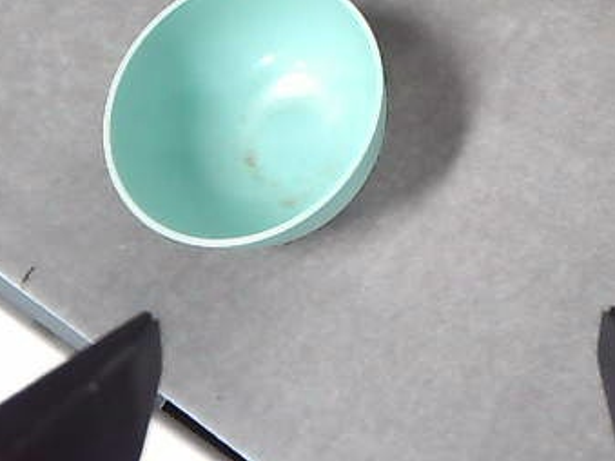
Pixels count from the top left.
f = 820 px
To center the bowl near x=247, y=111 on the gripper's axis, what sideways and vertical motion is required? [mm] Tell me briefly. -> You'd move 62 millimetres left and 53 millimetres down.
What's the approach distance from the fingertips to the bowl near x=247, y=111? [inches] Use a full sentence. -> For the fingertips to be even with the bowl near x=247, y=111, the arm must advance 10.1 inches.
